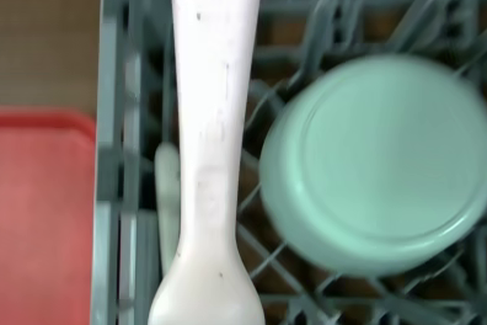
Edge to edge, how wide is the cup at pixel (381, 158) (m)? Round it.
0.12

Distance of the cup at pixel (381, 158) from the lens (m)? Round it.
0.18

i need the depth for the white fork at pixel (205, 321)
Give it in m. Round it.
0.09

